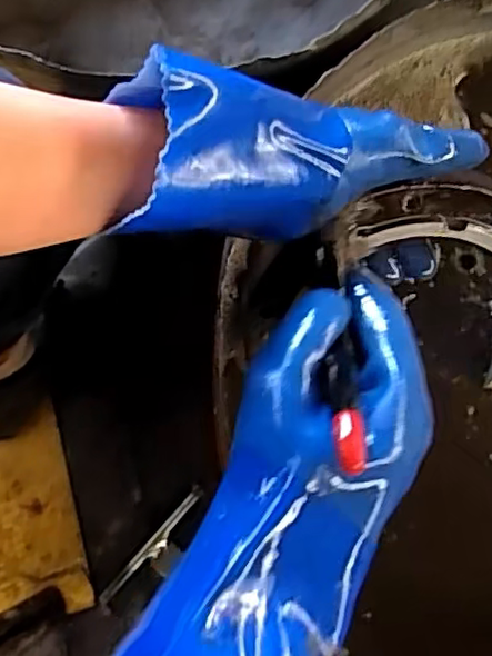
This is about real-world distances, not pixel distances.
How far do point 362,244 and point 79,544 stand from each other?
52.8 centimetres

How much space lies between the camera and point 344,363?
1.201 feet

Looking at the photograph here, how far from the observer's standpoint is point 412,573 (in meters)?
0.52

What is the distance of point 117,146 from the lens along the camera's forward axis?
0.35 meters

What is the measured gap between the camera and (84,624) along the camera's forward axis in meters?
0.81

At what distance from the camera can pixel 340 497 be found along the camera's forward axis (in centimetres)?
33.7

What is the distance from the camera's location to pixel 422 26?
1.782ft

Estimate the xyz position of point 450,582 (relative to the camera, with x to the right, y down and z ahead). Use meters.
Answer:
(0.141, 0.170, 0.520)

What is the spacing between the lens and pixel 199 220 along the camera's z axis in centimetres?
38.9

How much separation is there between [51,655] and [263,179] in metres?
0.63

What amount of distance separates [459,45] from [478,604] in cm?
42.9

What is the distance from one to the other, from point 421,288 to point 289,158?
0.723 ft

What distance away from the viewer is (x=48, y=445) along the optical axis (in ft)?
2.74

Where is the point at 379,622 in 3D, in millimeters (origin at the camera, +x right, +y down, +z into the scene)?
(90, 191, 510)

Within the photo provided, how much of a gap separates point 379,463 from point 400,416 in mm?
23

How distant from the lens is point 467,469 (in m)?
0.53

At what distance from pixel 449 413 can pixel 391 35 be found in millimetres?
288

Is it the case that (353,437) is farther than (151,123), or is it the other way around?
(151,123)

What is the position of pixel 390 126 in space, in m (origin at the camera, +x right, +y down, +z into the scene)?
(0.082, -0.114, 0.390)
